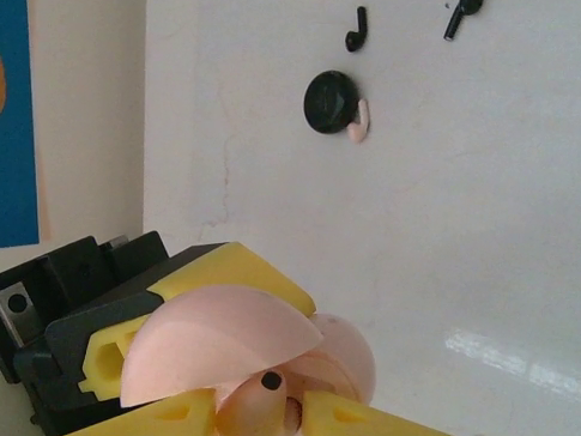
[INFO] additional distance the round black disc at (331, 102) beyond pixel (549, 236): 3.5 inches
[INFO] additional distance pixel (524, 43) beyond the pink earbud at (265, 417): 8.2 inches
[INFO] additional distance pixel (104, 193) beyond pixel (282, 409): 24.1 inches
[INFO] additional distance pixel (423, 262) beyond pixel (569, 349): 2.6 inches
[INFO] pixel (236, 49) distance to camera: 19.1 inches
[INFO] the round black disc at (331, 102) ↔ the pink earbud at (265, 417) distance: 12.6 inches
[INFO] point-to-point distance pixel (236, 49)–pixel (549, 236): 13.4 inches
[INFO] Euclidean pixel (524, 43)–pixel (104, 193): 23.1 inches
